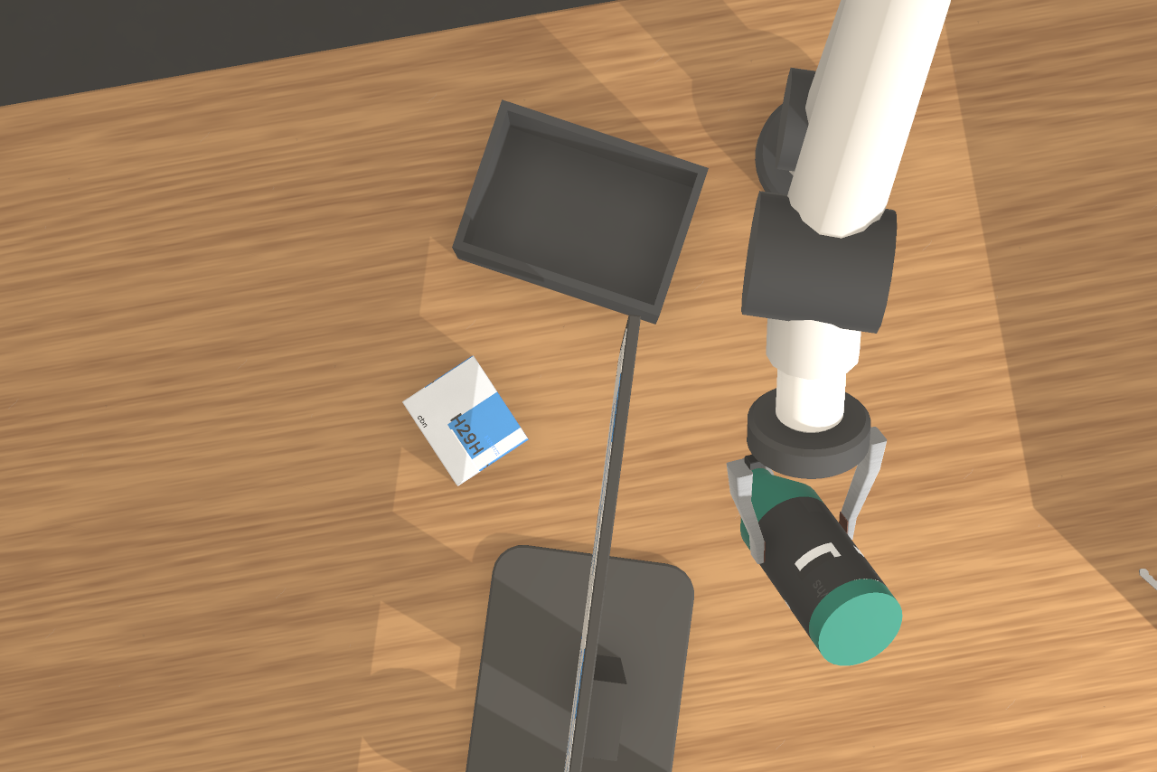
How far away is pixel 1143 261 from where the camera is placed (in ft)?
6.285

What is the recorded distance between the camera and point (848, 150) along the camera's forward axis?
138.6cm

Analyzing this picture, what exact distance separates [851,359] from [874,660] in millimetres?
509

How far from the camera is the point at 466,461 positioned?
1881 mm

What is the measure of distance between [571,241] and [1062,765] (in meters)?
0.600

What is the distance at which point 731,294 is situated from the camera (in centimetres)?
191.5

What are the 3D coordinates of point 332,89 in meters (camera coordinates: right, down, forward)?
(-0.209, -0.251, 1.924)

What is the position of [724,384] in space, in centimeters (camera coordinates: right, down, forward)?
(12.3, -0.1, 191.1)

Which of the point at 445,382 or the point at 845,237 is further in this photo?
the point at 445,382

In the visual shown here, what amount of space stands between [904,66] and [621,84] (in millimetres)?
580

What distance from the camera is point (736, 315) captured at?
191.4 cm

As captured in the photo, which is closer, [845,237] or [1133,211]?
[845,237]

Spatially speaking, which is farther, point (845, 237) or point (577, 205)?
point (577, 205)

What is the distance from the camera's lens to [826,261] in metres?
1.401

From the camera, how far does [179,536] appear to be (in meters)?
1.905

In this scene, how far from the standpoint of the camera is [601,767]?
1.885 metres

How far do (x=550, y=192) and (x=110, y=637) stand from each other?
526 mm
